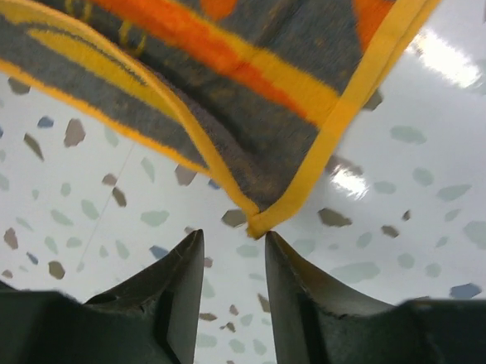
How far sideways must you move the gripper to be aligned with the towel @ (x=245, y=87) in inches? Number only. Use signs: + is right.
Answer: +0.2
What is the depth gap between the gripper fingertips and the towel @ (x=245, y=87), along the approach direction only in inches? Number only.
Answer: 2.2
